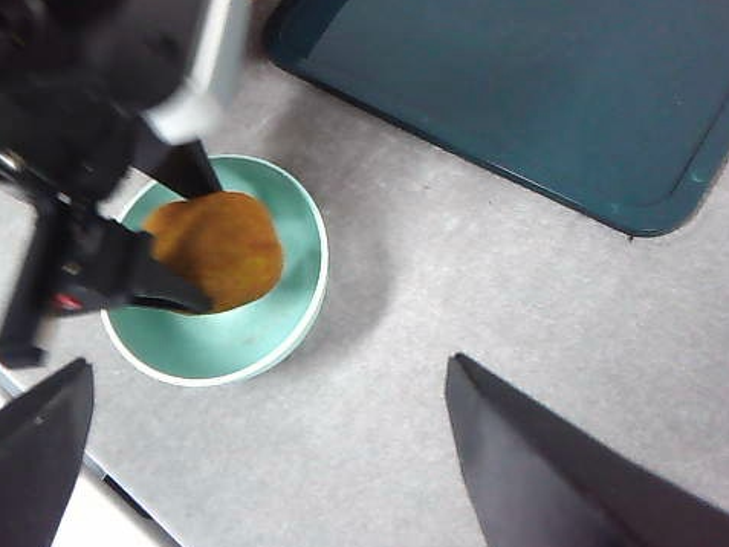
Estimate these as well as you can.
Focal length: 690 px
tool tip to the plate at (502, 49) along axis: 30.2cm
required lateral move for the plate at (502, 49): right
